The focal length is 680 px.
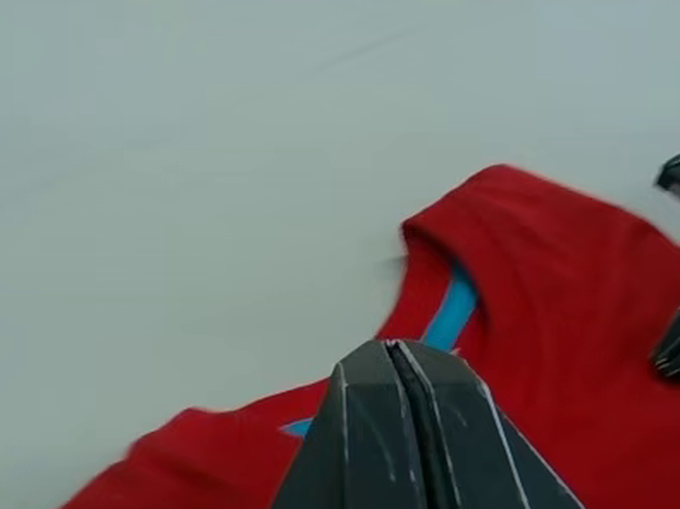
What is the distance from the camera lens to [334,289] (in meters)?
0.23

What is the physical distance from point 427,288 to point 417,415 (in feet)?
0.55

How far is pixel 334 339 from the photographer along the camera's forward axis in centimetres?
21.2

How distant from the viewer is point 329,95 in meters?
0.39

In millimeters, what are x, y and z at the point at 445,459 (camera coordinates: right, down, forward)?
(10, 20, 66)

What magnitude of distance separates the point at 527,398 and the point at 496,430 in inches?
5.17

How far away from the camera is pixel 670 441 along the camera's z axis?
0.18 m

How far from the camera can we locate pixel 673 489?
0.554ft

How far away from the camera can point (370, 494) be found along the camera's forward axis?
0.06 metres

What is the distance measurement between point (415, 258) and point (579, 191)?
0.09m

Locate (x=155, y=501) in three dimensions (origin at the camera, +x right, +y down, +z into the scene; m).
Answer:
(-0.043, 0.057, 0.151)

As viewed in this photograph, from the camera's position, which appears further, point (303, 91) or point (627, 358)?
point (303, 91)

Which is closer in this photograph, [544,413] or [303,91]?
[544,413]

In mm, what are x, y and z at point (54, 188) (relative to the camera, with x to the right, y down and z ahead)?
(-120, -28, 281)

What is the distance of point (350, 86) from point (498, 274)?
0.644 ft

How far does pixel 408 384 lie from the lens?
0.08 metres

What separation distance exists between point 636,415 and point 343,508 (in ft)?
0.51

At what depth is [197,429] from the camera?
0.17m

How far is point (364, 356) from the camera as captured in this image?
0.279 ft

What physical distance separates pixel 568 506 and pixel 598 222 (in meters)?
0.23
